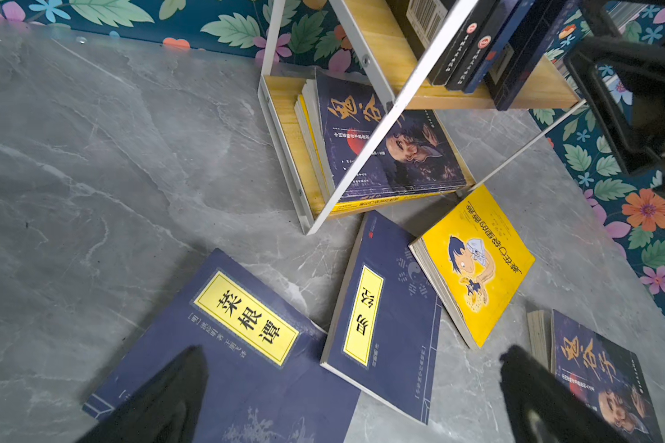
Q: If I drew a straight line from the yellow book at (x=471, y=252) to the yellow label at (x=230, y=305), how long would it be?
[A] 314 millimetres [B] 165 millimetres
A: A
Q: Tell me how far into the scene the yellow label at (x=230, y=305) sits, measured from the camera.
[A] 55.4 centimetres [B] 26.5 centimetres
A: B
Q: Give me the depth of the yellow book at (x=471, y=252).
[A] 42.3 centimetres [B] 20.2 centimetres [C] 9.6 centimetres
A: A
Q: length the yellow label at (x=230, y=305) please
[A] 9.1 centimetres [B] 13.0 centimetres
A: A
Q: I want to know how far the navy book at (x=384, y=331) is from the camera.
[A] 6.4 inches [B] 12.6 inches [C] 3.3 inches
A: B
